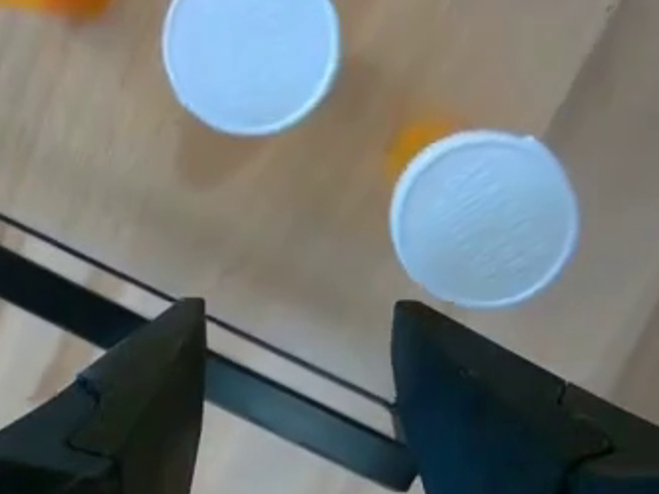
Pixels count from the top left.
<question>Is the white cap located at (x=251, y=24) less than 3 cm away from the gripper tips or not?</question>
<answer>No.</answer>
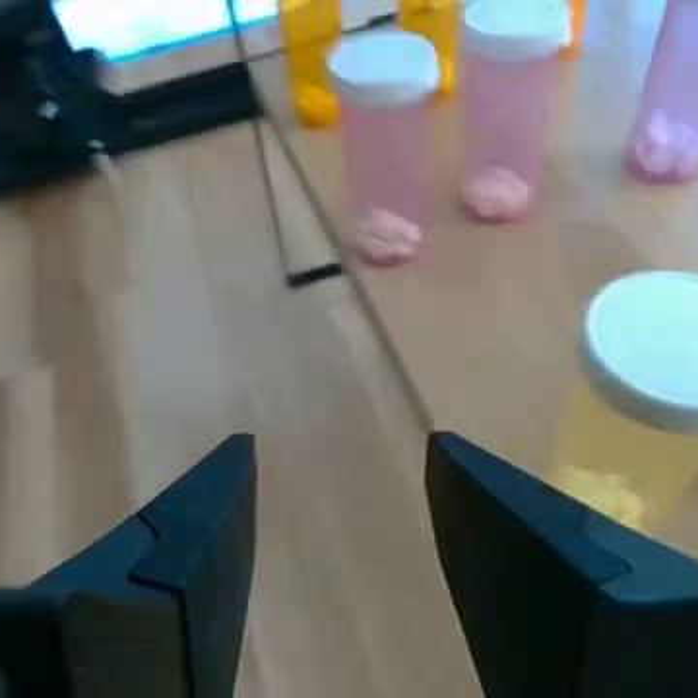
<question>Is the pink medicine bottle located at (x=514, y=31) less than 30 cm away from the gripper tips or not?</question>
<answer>Yes.</answer>
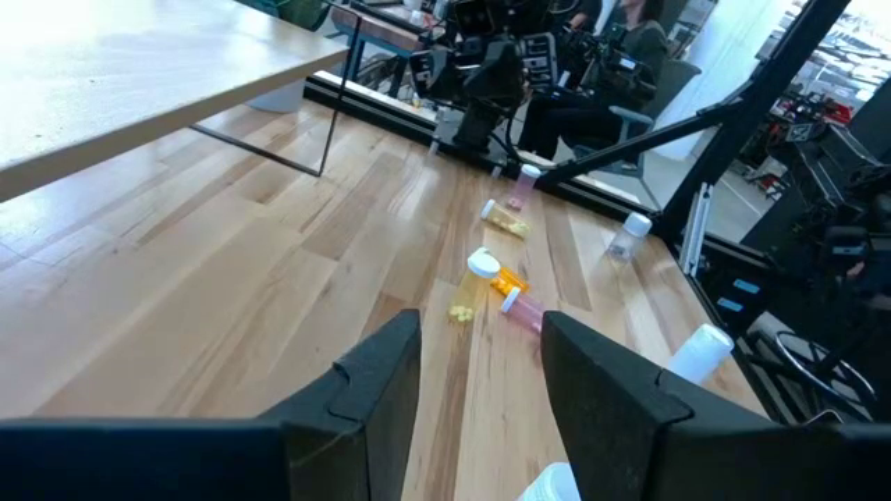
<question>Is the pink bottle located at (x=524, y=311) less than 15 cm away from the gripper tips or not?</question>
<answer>No.</answer>
